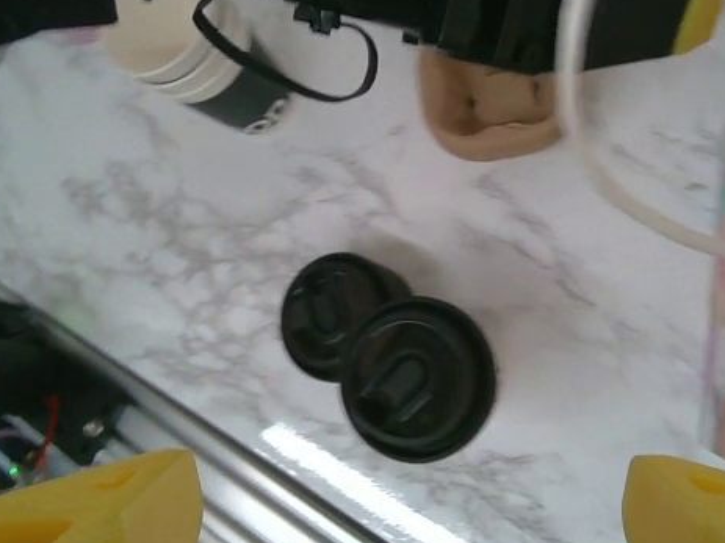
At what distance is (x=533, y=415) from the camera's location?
1.358 feet

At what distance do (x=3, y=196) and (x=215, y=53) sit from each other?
35.1 cm

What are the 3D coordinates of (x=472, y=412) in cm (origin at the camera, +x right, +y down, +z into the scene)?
(5.6, 7.2, 31.5)

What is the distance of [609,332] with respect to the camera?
404mm

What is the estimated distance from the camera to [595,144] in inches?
16.85

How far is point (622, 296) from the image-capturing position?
0.405m

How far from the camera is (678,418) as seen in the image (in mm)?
380

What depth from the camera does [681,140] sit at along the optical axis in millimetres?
406

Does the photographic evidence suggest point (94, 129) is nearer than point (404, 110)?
No

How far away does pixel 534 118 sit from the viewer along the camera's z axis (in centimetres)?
42.6

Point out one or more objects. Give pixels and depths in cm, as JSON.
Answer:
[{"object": "coffee", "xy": [417, 377], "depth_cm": 32.2}]

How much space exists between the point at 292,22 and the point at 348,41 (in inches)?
2.44

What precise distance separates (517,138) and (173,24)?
23.6 centimetres

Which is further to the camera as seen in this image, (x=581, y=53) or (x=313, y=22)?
(x=313, y=22)

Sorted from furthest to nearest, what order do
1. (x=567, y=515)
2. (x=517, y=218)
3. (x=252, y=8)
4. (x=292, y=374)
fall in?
(x=252, y=8) → (x=292, y=374) → (x=517, y=218) → (x=567, y=515)

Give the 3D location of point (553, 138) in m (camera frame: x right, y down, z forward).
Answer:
(0.124, -0.086, 0.389)

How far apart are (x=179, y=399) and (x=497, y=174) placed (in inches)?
12.35

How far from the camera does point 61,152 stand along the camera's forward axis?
0.620 m
